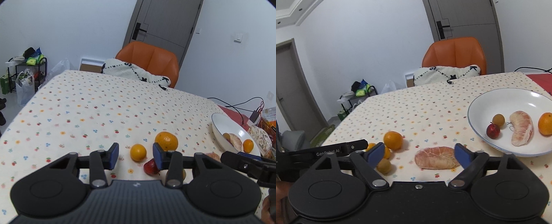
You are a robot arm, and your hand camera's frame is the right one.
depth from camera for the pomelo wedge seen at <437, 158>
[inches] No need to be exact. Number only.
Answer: 8
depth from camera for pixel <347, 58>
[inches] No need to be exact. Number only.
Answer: 70
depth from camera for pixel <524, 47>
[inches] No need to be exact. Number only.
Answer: 32
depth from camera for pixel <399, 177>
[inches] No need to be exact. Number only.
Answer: 8
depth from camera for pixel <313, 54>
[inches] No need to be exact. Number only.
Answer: 71
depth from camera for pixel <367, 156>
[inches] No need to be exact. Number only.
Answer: 4
